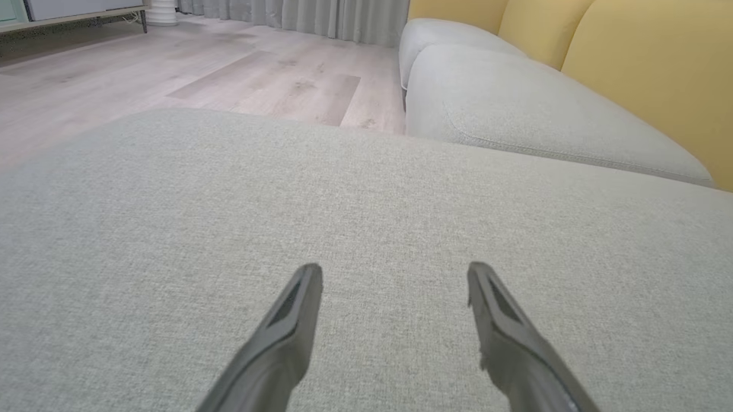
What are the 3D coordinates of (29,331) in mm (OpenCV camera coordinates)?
(-170, 63, 185)

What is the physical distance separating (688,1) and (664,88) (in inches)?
9.55

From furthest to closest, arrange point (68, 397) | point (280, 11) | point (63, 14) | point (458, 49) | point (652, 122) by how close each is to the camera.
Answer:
point (280, 11), point (63, 14), point (458, 49), point (652, 122), point (68, 397)

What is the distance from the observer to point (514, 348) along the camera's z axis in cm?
7.2

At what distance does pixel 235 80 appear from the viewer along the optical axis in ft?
6.458

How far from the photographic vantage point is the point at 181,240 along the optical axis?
0.248 metres

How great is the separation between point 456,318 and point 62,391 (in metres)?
0.198

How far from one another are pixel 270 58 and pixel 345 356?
260.4 cm

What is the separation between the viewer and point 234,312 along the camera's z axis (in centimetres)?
20.4

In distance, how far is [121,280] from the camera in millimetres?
216

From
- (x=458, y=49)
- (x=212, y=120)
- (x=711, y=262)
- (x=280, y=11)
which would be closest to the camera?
(x=711, y=262)

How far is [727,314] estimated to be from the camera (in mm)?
232

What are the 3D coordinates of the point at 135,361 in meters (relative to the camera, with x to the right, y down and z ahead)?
(-0.112, 0.075, 0.177)

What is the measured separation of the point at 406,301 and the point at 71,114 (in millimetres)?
1608

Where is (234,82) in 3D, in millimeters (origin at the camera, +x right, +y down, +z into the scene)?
(-650, -607, 1941)

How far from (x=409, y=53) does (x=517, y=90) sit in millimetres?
1139

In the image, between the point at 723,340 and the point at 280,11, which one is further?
the point at 280,11

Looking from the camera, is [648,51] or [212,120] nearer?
[212,120]

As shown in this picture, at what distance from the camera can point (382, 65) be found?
9.228ft

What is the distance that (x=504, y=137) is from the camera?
65.1cm

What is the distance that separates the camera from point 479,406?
171mm

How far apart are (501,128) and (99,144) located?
1.919 feet

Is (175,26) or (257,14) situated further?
(257,14)
